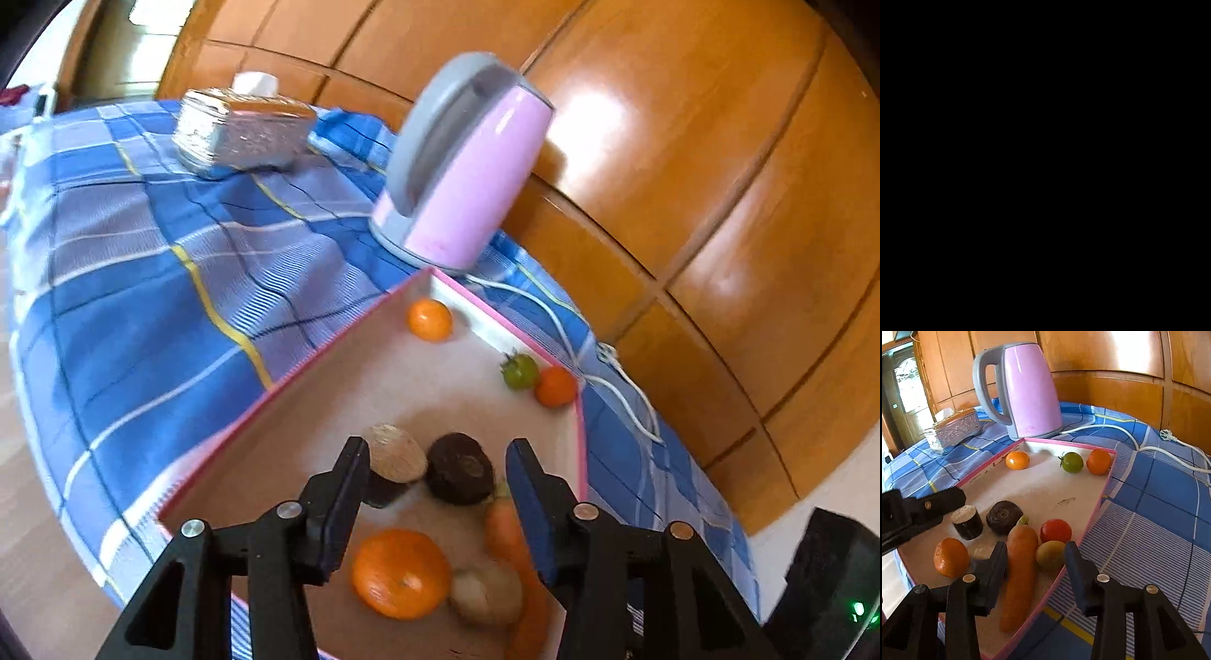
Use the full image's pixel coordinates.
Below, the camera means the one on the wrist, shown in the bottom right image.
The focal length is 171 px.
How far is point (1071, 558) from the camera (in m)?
0.098
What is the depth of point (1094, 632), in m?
0.100
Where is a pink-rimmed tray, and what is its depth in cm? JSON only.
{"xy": [1093, 511], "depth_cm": 15.6}
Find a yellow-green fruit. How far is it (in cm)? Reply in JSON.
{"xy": [1050, 555], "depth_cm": 13.6}
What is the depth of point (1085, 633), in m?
0.101
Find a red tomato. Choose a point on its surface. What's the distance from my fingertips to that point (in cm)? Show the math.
Where the fingertips would meet: at (1036, 546), depth ≈ 12.9 cm
Red tomato: at (1056, 531), depth ≈ 15.6 cm
Ahead = object depth - fingertip depth = 15.6 - 12.9 = 2.7 cm
Right of the fingertips ≈ 1.8 cm
Down from the fingertips ≈ -0.7 cm
Total distance = √(ahead² + right² + down²) = √(2.7² + 1.8² + (-0.7)²) = 3.3 cm
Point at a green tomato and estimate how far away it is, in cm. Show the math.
Location: (1073, 462)
Edges: (1060, 462), (1083, 462)
Size in the image = 1083 - 1060 = 23 px
Actual size ≈ 3.4 cm
Distance = focal length · actual size / size in the image = 171 · 3.4 / 23 = 25.3 cm
